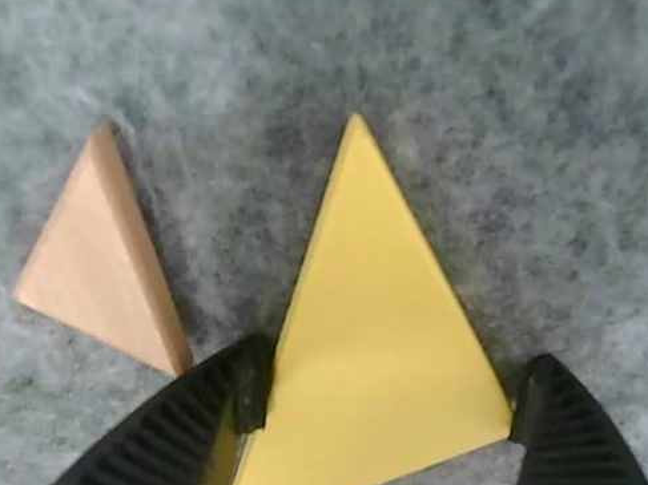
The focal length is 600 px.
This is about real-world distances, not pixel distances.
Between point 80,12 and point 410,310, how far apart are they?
0.069 metres

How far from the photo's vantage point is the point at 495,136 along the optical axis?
92 millimetres

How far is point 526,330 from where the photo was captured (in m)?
0.107

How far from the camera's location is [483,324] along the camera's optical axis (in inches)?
4.23

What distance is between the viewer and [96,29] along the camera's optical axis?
0.087 meters

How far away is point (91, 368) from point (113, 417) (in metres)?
0.013

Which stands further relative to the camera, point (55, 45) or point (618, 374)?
point (618, 374)

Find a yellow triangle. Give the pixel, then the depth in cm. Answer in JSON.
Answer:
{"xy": [371, 344], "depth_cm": 10.6}

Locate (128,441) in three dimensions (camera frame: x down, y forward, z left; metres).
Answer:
(0.031, 0.092, 0.030)

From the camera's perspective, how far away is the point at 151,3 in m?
0.085

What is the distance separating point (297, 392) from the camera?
11.2 centimetres

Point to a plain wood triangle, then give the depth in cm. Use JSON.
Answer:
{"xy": [104, 263], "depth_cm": 10.3}

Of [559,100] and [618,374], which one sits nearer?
[559,100]

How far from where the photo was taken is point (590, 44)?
86 millimetres

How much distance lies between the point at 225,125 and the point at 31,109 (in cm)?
3.0

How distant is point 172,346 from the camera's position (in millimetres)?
110

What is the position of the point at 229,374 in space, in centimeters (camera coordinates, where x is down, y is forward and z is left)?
(2.4, 10.7, 1.7)
